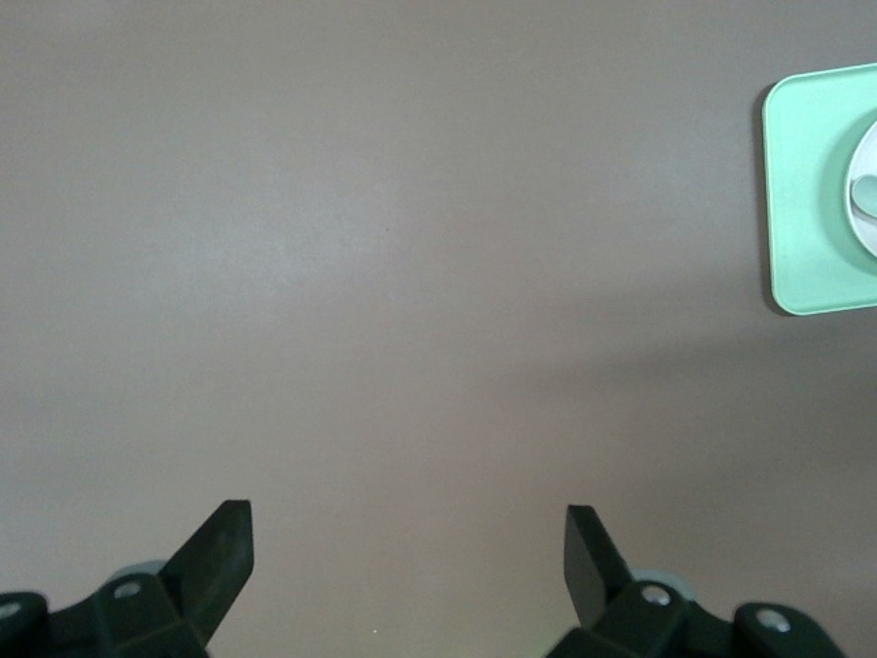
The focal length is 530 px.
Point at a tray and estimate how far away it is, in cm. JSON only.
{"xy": [807, 206], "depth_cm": 60.3}
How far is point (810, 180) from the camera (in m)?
0.600
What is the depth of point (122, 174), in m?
0.614
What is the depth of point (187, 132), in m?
0.606
